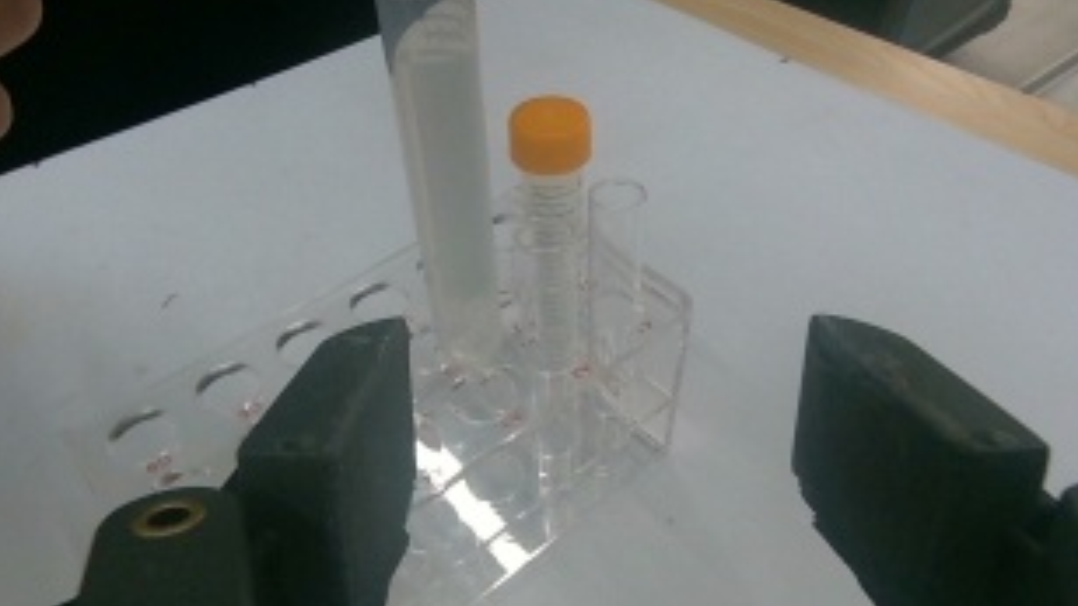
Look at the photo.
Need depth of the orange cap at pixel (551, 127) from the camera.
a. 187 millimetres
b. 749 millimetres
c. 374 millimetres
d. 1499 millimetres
a
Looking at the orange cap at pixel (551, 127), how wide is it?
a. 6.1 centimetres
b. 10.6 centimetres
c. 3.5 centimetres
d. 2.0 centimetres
d
